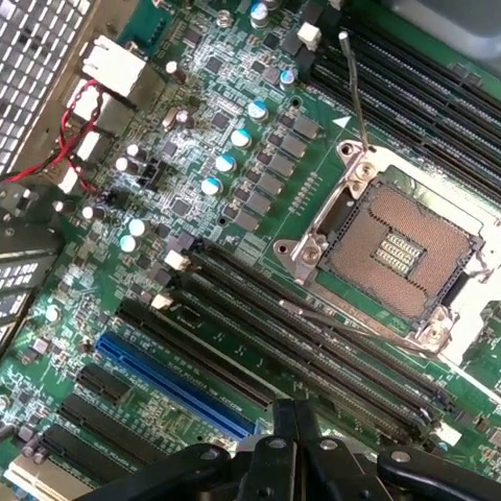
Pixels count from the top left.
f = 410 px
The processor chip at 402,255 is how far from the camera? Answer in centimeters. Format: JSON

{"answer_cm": 19.7}

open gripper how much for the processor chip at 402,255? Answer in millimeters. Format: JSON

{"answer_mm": 58}

